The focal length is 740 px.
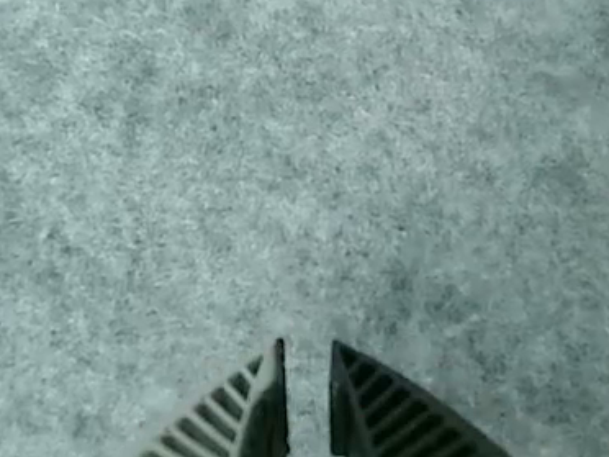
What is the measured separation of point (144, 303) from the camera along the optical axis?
167 mm

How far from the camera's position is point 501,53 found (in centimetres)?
16.5

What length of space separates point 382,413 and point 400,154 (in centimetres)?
6.9

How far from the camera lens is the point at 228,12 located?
0.561 feet

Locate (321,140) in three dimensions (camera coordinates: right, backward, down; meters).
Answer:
(0.004, -0.166, -0.020)

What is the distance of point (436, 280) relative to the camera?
161 millimetres

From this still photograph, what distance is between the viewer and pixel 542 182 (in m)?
0.161

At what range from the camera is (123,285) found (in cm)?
16.7

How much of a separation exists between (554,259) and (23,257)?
117mm

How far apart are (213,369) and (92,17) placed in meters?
0.083

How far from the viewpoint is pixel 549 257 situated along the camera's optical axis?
16.0cm

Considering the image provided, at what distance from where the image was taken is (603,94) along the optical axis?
0.531 feet

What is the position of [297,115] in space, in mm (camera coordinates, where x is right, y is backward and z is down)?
(-2, -167, -25)

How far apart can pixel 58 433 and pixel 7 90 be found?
3.01 inches

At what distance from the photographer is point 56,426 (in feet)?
0.546

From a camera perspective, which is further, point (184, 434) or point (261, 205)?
point (261, 205)

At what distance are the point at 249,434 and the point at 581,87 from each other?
110mm

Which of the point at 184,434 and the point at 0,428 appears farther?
the point at 0,428

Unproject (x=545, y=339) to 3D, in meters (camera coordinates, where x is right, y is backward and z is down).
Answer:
(0.053, -0.158, 0.025)

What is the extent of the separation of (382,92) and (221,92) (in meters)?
0.036

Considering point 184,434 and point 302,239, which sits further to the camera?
point 302,239
